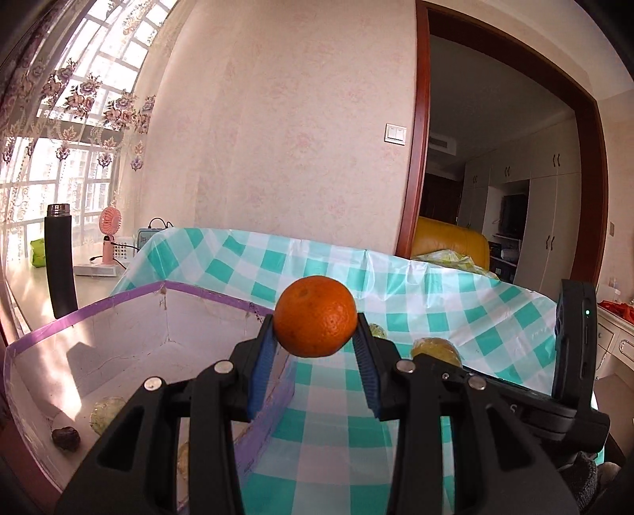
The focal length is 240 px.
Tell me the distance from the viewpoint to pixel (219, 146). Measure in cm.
I'd estimate 88.9cm.
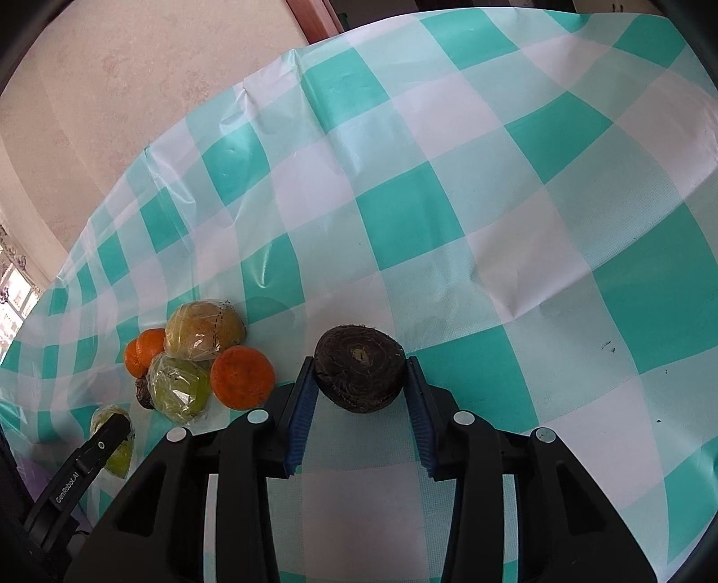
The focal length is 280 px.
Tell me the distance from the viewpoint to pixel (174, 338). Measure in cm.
I'd estimate 15.9cm.
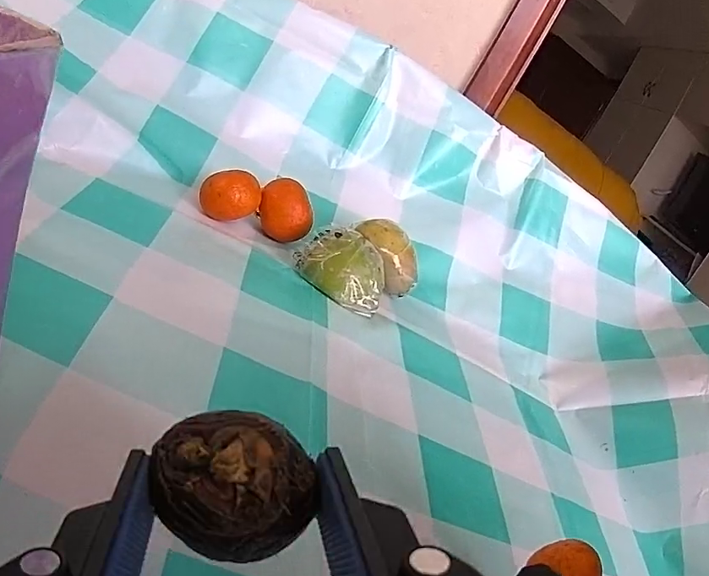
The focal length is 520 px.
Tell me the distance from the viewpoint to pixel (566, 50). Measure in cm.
I'd estimate 425.0cm.
